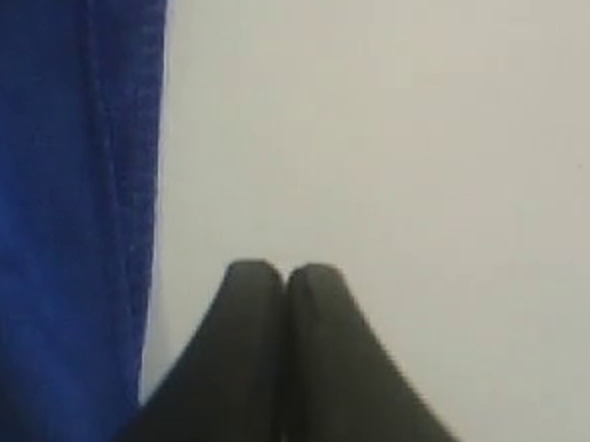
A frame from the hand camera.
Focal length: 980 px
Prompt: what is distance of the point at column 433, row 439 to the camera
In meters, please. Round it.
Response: 0.08 m.

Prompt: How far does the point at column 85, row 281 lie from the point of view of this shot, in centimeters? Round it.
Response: 23 cm.

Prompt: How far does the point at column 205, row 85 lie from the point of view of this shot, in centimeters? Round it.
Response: 22 cm.

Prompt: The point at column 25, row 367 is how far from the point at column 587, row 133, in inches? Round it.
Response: 5 in.

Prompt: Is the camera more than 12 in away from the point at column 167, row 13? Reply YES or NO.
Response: NO.

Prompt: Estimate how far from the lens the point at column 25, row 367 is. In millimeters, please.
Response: 225 mm.

